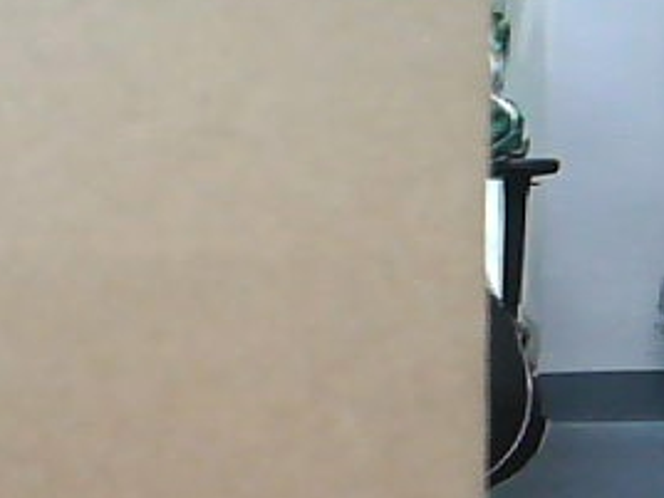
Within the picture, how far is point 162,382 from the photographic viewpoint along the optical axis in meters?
0.09

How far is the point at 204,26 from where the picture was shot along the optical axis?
9.1cm

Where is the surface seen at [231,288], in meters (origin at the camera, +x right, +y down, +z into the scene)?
(-0.007, 0.003, 0.088)

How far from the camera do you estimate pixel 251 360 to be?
0.09m

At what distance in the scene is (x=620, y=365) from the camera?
2.55 m

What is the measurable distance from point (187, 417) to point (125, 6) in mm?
31

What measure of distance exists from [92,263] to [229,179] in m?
0.01

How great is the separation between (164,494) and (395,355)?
19 mm

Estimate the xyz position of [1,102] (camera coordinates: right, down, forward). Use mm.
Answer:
(-24, -11, 89)

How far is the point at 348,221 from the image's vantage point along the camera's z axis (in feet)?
0.29

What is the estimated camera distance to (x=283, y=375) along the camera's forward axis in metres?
0.09

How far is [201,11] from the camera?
91 mm

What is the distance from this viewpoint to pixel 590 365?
2.56 m

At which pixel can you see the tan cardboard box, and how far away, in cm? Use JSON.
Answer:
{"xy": [182, 387], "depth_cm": 8.7}
